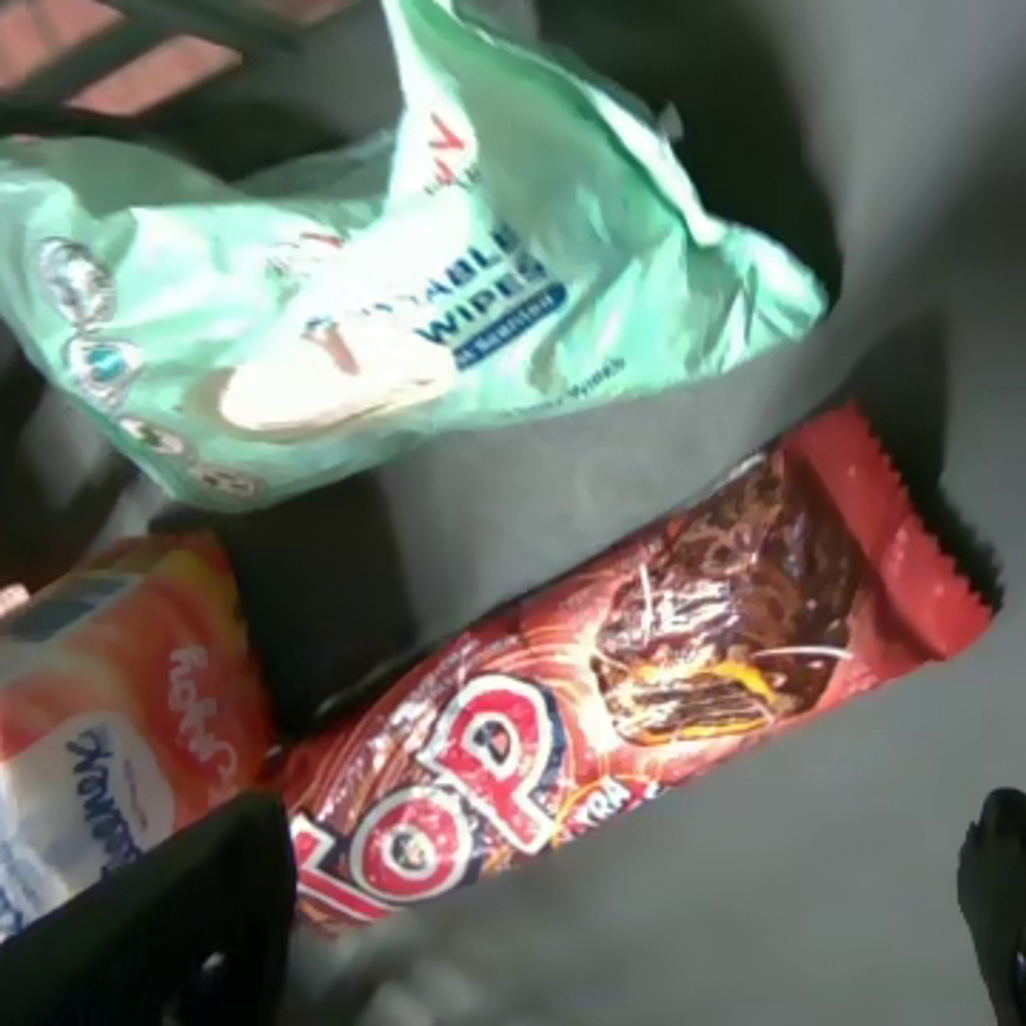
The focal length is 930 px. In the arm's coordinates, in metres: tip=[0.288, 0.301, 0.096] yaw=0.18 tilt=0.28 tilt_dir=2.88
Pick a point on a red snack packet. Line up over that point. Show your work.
Red snack packet: at (785, 594)
Going straight down, the gripper lands at: (714, 607)
Offset right in the image ≈ 0.011 m
Offset up in the image ≈ 0.003 m
Image right, in the arm's axes = (cos(yaw), sin(yaw)) = (cos(0.18), sin(0.18)) = (0.984, 0.179)
Image up, in the arm's axes = (-sin(yaw), cos(yaw)) = (-0.179, 0.984)
Move = offset right × image right + offset up × image up = 0.011 × (0.984, 0.179) + 0.003 × (-0.179, 0.984) = (0.010, 0.005) m
Goal = tip + move = (0.288, 0.301) + (0.010, 0.005) = (0.298, 0.306) m
Length of the move = √(0.010² + 0.005²) = 0.011 m
Lined up before moving (within 0.02 m)? 0.011 < 0.02, so yes
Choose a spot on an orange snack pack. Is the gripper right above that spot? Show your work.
Orange snack pack: at (44, 745)
Going straight down, the gripper lands at: (714, 607)
Offset right in the image ≈ -0.093 m
Offset up in the image ≈ -0.016 m
Image right, in the arm's axes = (cos(yaw), sin(yaw)) = (cos(0.18), sin(0.18)) = (0.984, 0.179)
Image up, in the arm's axes = (-sin(yaw), cos(yaw)) = (-0.179, 0.984)
Move = offset right × image right + offset up × image up = -0.093 × (0.984, 0.179) + (-0.016) × (-0.179, 0.984) = (-0.089, -0.032) m
Goal = tip + move = (0.288, 0.301) + (-0.089, -0.032) = (0.199, 0.269) m
Length of the move = √((-0.089)² + (-0.032)²) = 0.095 m
Lined up (within 0.02 m)? 0.095 ≥ 0.02, so no
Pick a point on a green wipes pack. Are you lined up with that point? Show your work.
Green wipes pack: at (477, 272)
Going straight down, the gripper lands at: (714, 607)
Offset right in the image ≈ -0.028 m
Offset up in the image ≈ 0.054 m
Image right, in the arm's axes = (cos(yaw), sin(yaw)) = (cos(0.18), sin(0.18)) = (0.984, 0.179)
Image up, in the arm's axes = (-sin(yaw), cos(yaw)) = (-0.179, 0.984)
Move = offset right × image right + offset up × image up = -0.028 × (0.984, 0.179) + 0.054 × (-0.179, 0.984) = (-0.037, 0.048) m
Goal = tip + move = (0.288, 0.301) + (-0.037, 0.048) = (0.251, 0.349) m
Length of the move = √((-0.037)² + 0.048²) = 0.061 m
Lined up (within 0.02 m)? 0.061 ≥ 0.02, so no
